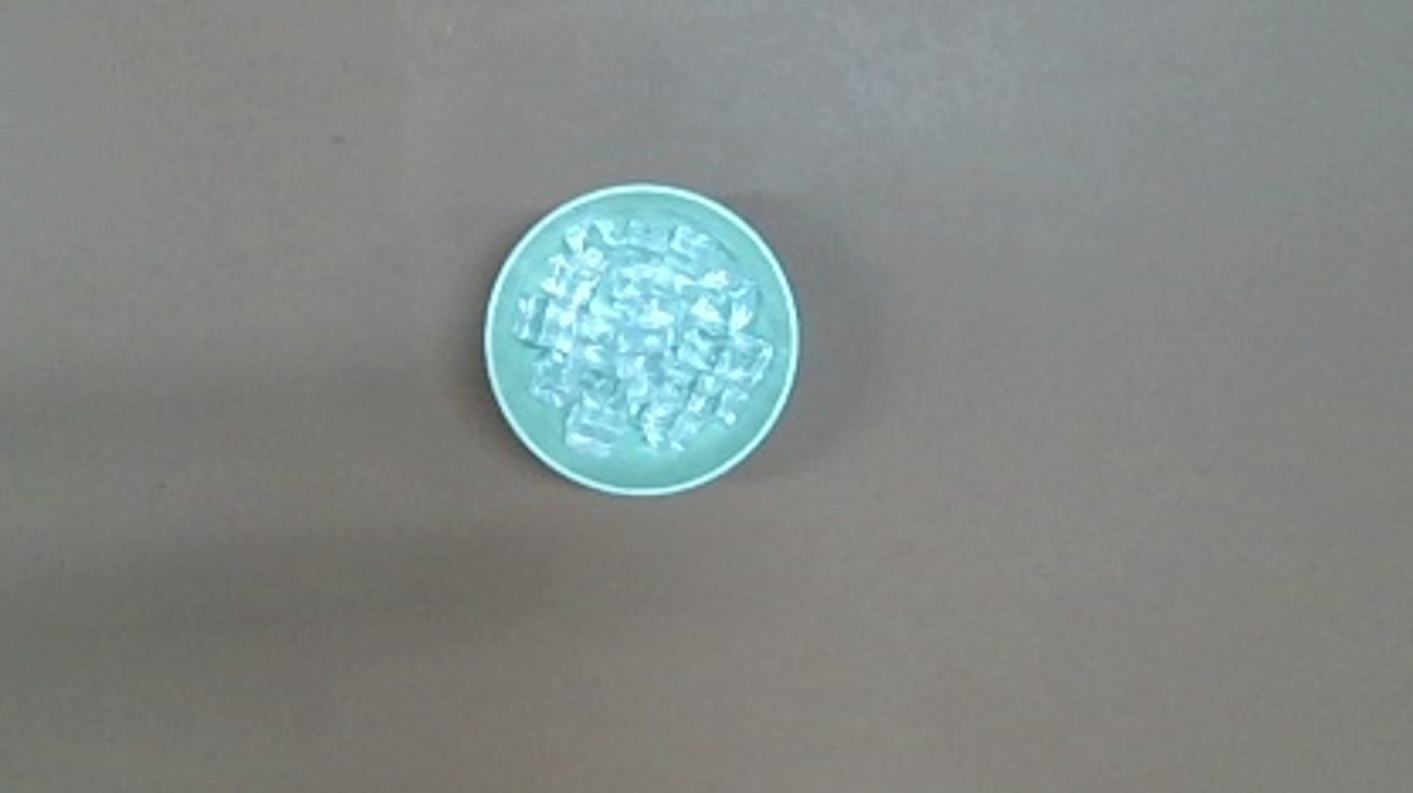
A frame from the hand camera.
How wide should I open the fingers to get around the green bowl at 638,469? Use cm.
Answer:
~13.6 centimeters
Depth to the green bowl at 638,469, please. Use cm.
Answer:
~59.1 centimeters
